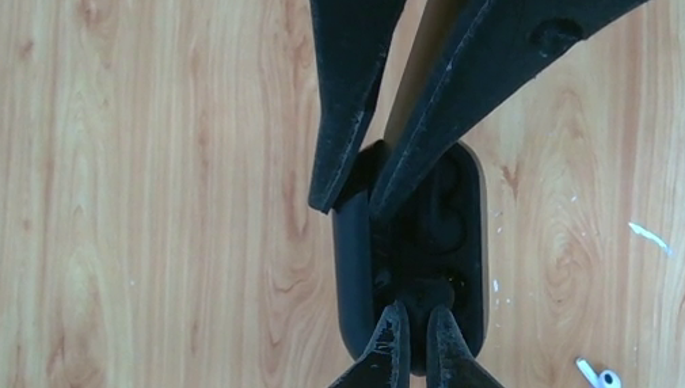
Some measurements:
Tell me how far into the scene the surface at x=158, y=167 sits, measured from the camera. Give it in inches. 19.4 inches
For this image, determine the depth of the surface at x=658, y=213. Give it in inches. 14.1 inches
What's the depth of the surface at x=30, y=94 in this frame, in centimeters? 54.5 centimeters
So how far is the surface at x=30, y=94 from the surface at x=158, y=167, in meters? 0.142 meters
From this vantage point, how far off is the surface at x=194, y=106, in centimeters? 48.9 centimeters
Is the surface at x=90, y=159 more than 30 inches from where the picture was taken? no
